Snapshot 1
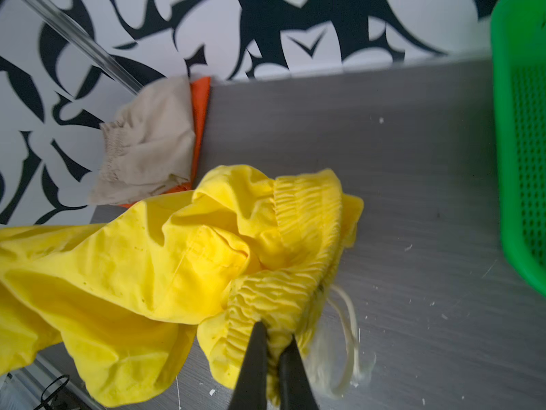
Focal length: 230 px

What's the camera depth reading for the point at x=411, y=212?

Around 338 millimetres

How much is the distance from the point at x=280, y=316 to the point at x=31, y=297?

Around 220 millimetres

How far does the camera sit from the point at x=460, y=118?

Around 350 millimetres

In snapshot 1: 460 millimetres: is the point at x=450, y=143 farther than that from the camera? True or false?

False

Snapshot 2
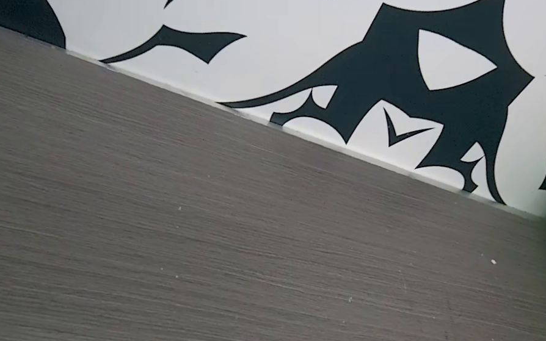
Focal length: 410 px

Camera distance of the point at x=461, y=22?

Around 498 millimetres

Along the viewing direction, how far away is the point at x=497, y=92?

Around 555 millimetres

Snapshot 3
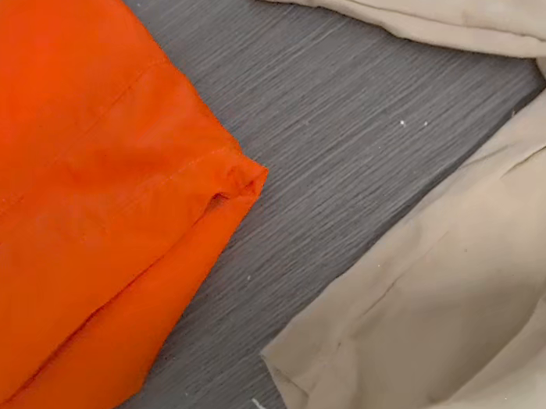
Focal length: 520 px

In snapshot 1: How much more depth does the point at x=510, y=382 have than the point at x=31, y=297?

Around 59 millimetres

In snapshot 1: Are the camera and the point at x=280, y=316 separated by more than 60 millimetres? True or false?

True

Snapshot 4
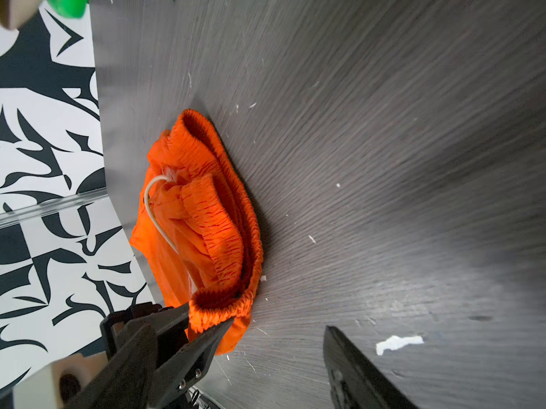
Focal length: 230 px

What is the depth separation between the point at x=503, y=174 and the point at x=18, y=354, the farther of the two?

Around 475 millimetres

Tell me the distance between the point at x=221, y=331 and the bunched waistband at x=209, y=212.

Around 90 millimetres

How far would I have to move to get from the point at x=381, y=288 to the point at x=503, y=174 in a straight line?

Around 73 millimetres

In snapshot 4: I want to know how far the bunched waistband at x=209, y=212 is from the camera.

Around 188 millimetres

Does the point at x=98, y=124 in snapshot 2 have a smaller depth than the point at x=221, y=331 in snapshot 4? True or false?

False

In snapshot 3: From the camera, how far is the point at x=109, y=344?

Around 274 millimetres

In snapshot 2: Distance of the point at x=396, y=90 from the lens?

Around 560 millimetres

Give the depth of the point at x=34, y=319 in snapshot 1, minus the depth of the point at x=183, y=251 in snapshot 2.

-193 millimetres

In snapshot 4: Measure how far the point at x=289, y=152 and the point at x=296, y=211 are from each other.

Around 39 millimetres

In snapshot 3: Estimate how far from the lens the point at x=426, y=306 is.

Around 253 millimetres

